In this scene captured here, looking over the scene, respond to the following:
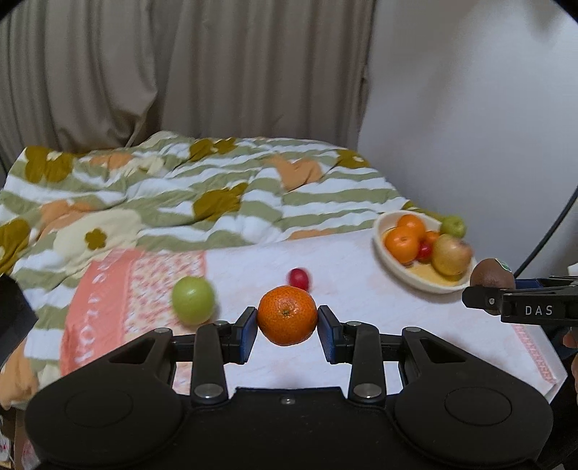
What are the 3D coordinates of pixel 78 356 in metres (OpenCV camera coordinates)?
(-0.243, 0.120, 0.223)

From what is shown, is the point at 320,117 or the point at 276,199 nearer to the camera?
the point at 276,199

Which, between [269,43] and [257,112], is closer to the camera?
[269,43]

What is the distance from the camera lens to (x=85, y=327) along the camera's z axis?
0.251 metres

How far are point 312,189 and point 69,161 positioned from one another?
3.098 ft

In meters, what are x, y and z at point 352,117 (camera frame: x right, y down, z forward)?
(0.357, -0.758, 1.362)

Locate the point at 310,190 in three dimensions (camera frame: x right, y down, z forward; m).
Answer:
(0.075, -0.220, 0.949)

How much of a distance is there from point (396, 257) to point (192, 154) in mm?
959

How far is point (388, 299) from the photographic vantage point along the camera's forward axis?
0.360 meters

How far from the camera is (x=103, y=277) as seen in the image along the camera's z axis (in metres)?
0.313

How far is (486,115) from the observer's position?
26.02 inches

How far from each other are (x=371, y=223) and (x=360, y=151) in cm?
89.6

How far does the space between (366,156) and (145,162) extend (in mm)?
1122

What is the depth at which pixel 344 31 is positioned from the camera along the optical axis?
1.069m

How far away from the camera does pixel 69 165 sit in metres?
0.710

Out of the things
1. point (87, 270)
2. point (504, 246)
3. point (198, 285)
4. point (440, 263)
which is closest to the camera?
point (198, 285)

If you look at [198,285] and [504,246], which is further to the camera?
[504,246]

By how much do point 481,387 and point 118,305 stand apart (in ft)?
1.196

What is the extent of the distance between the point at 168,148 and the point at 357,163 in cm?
84.4

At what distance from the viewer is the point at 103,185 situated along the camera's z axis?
77.2 cm

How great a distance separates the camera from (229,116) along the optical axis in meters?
1.295

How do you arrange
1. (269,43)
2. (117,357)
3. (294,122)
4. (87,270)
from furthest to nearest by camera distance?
(294,122)
(269,43)
(87,270)
(117,357)

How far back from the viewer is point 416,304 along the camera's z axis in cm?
35.8
